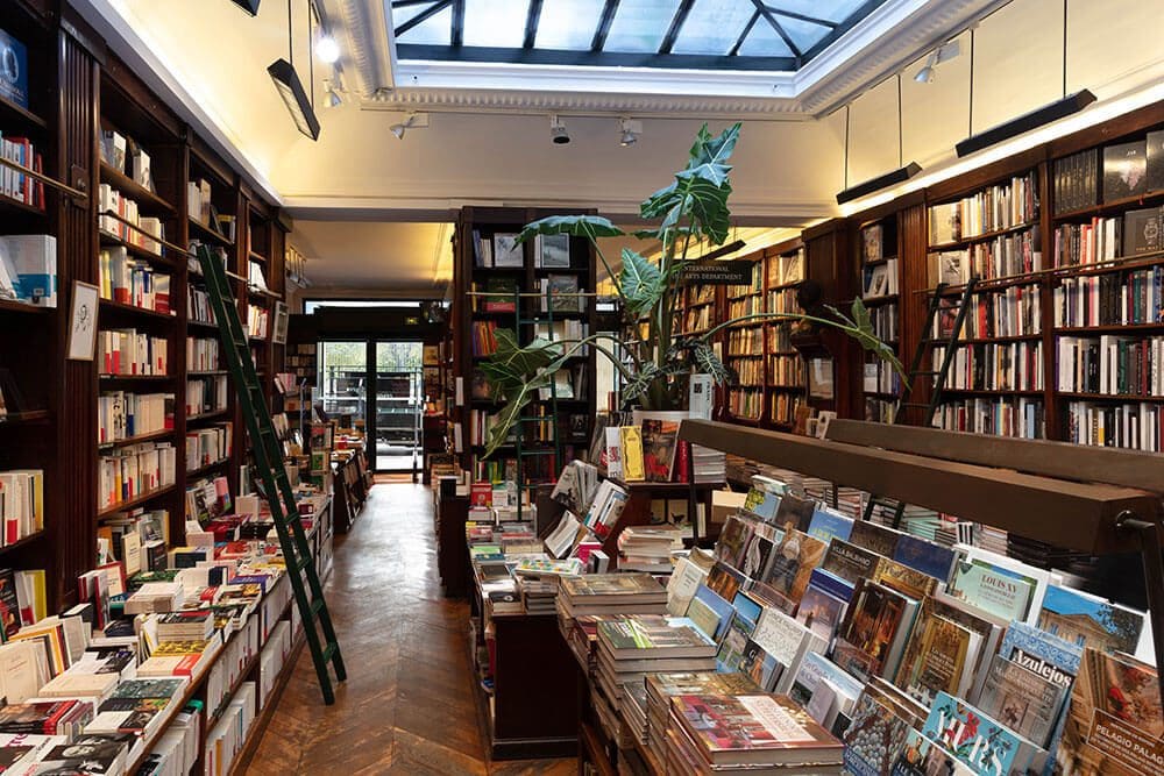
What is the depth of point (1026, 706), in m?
1.135
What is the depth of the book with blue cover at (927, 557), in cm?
145.8
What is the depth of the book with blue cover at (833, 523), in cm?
176.8
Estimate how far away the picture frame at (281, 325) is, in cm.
630.5
